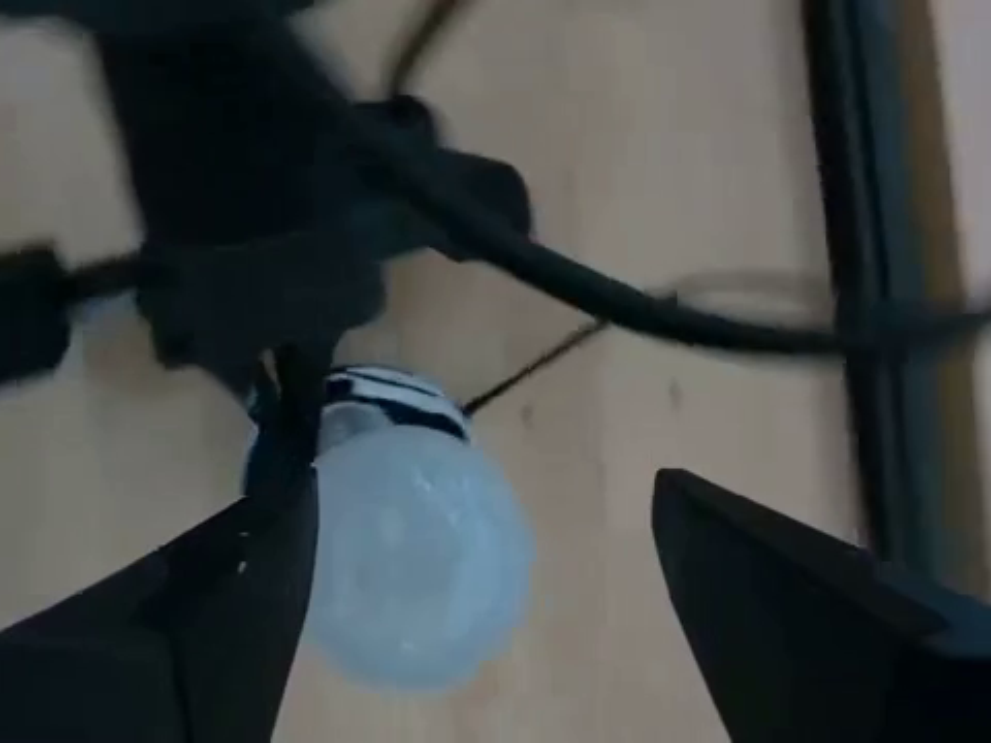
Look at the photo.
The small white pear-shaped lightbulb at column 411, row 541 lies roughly 4.2 cm from the fingertips.
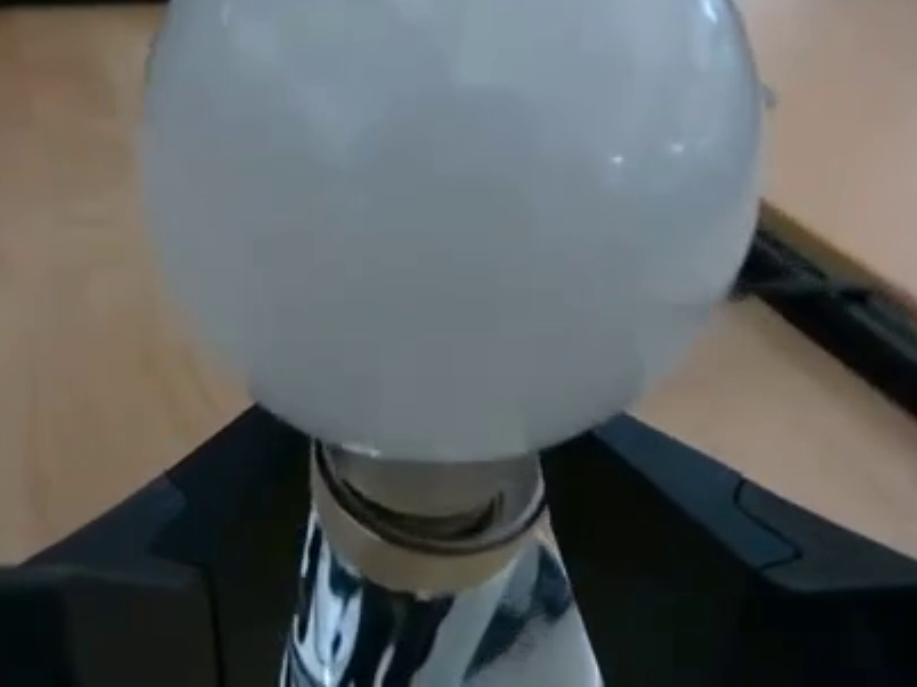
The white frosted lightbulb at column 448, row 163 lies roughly 5.9 cm from the fingertips.
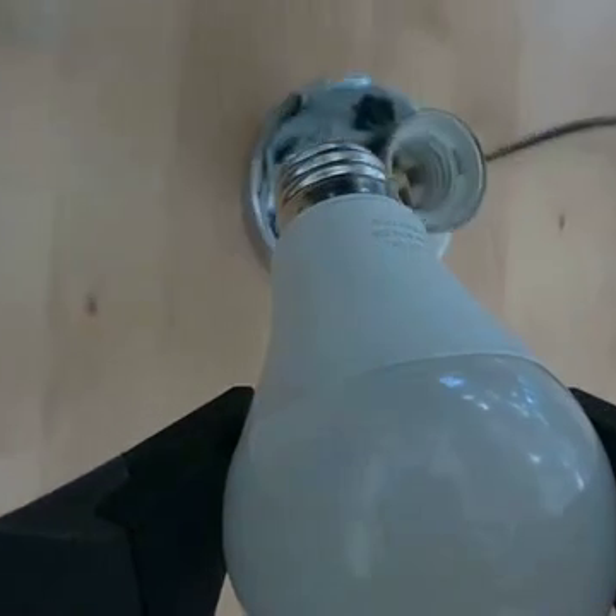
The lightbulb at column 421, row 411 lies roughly 4.1 cm from the fingertips.
